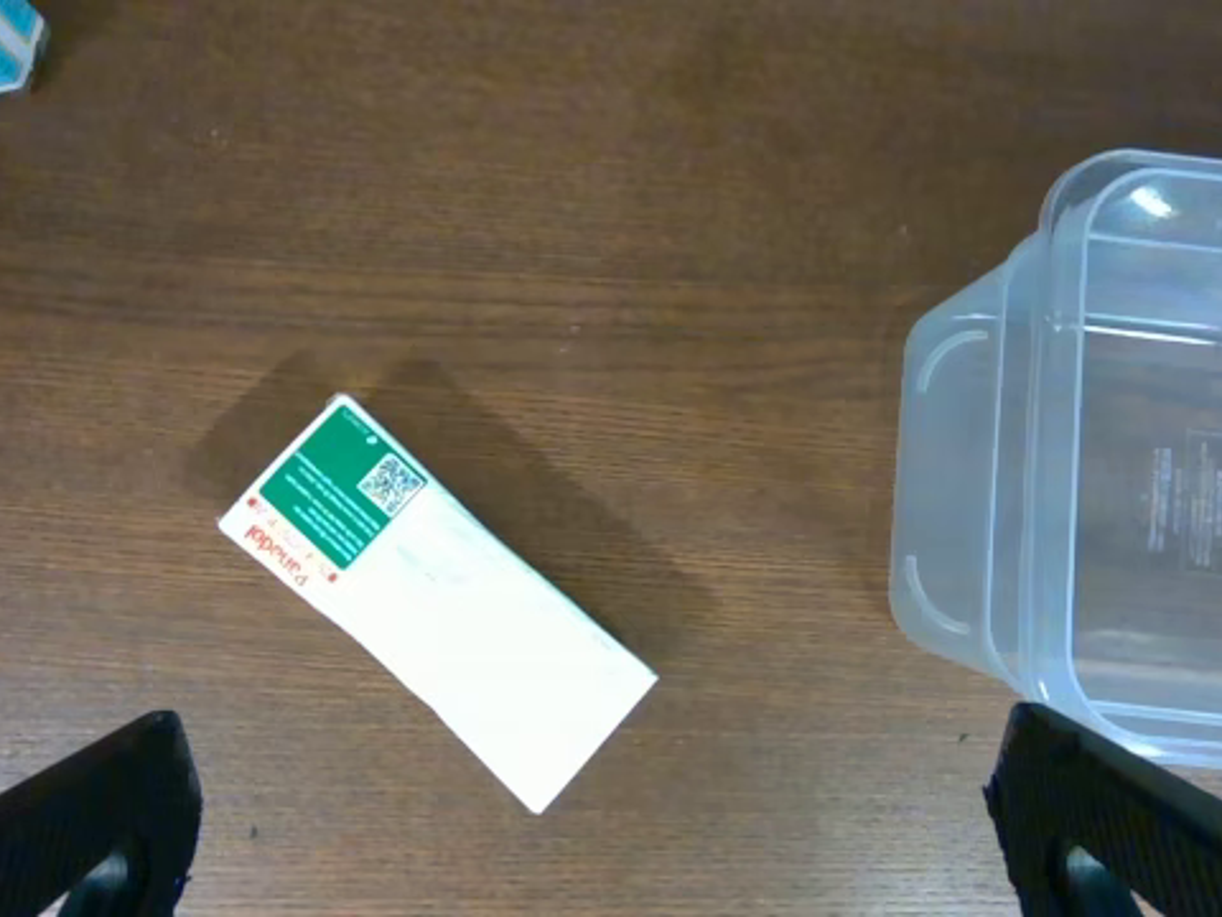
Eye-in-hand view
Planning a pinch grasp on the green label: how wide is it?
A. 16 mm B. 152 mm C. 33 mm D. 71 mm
C.

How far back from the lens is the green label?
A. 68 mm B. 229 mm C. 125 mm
B.

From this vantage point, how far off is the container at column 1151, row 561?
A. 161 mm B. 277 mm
B.

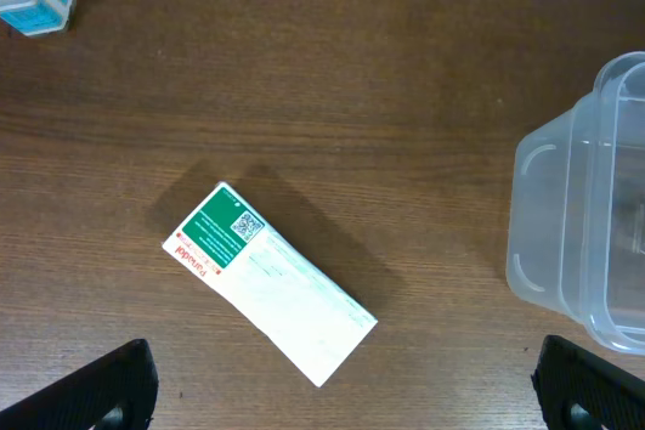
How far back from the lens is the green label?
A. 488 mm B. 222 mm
B.

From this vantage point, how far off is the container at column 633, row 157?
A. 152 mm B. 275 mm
B.

